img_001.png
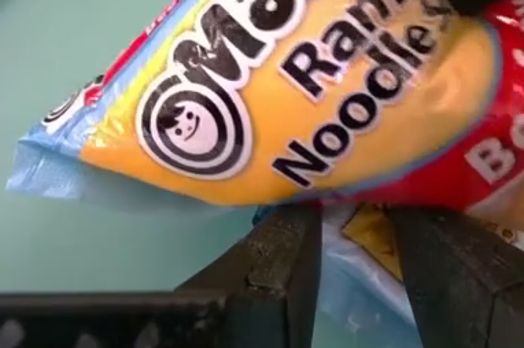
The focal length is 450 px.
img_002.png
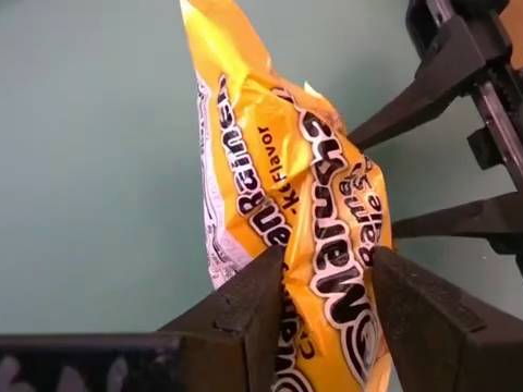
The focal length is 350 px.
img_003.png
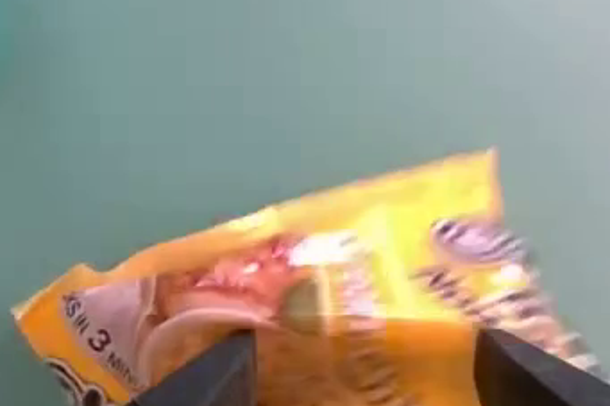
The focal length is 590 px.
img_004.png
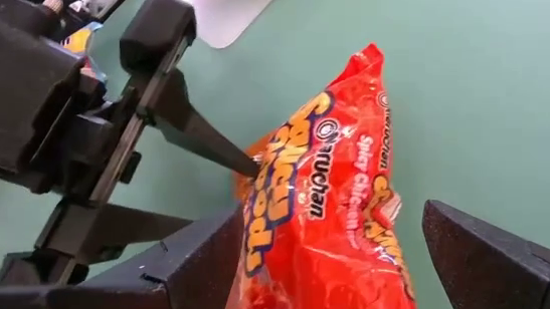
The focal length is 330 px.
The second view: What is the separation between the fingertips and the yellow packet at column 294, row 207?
0.020 m.
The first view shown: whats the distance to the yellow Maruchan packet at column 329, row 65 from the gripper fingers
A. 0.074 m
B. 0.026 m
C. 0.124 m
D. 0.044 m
D
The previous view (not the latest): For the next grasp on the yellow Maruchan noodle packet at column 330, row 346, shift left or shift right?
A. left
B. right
A
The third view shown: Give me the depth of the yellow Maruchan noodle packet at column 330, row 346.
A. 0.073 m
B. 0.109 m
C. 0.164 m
B
